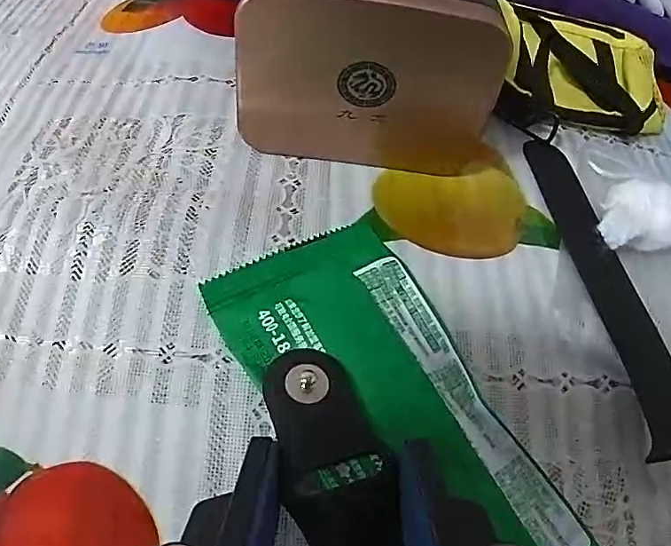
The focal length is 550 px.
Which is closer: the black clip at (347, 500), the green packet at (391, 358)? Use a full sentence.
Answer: Looking at the black clip at (347, 500) and the green packet at (391, 358), the camera sits closer to the black clip.
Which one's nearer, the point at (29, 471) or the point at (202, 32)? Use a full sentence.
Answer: Between the point at (29, 471) and the point at (202, 32), the one closer to the camera is the point at (29, 471).
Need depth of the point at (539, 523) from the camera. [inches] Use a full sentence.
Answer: Measured from the camera, the point at (539, 523) is 4.6 inches away.
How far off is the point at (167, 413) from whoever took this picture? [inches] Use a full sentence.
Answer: The distance between the camera and the point at (167, 413) comes out to 5.0 inches.
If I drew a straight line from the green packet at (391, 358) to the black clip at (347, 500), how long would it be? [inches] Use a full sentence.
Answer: The green packet at (391, 358) and the black clip at (347, 500) are 1.6 inches apart.
